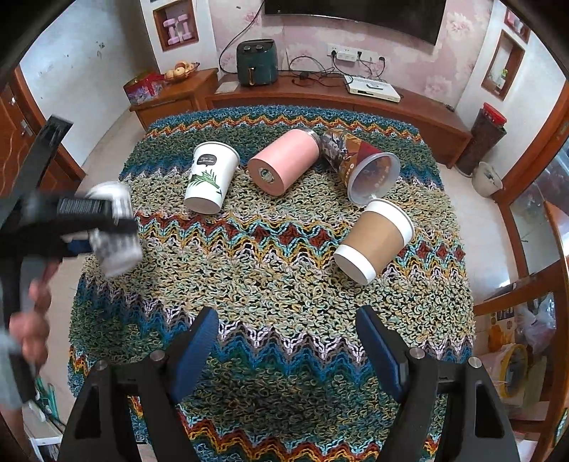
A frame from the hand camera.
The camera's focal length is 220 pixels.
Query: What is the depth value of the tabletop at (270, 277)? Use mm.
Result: 263 mm
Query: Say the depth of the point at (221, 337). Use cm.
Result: 23.6 cm
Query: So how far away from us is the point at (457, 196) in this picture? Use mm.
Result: 1141 mm
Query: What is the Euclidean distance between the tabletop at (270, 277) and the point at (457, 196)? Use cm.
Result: 152.7 cm
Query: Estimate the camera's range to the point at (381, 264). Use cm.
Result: 22.1 cm
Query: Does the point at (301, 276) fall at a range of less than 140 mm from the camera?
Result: no
